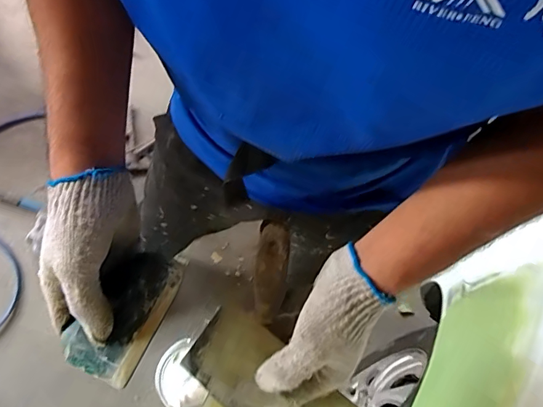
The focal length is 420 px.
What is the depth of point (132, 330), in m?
0.33
